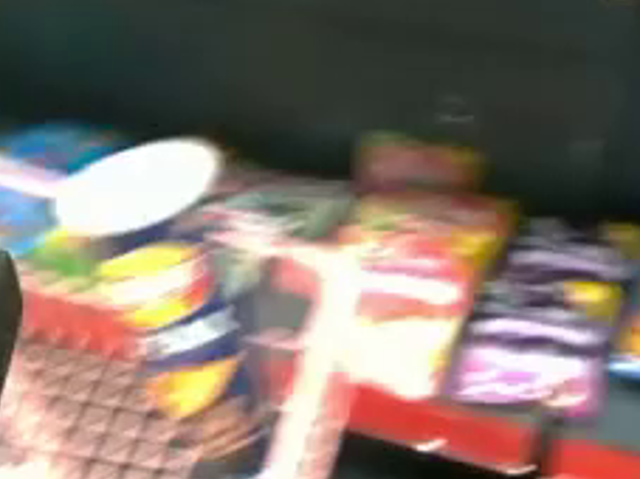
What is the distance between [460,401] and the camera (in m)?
0.734

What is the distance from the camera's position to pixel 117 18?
1.002m

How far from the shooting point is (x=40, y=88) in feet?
3.591

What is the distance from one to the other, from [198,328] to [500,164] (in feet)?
1.719

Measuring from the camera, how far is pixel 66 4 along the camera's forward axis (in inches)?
39.89

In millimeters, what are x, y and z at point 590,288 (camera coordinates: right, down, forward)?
(245, 46, 818)

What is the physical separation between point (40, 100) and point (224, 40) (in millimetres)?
272

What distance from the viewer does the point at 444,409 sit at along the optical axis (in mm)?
735

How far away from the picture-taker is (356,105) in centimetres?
96.2

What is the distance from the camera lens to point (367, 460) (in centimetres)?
112.8

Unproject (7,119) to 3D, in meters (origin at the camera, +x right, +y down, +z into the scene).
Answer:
(-0.369, -0.139, 1.099)

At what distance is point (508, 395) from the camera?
724 millimetres

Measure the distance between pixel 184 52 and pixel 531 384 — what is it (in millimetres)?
520

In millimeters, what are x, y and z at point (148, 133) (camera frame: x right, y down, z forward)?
(-195, -118, 1067)

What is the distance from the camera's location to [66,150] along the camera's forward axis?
1.021 metres

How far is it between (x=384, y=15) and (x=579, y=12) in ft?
0.588
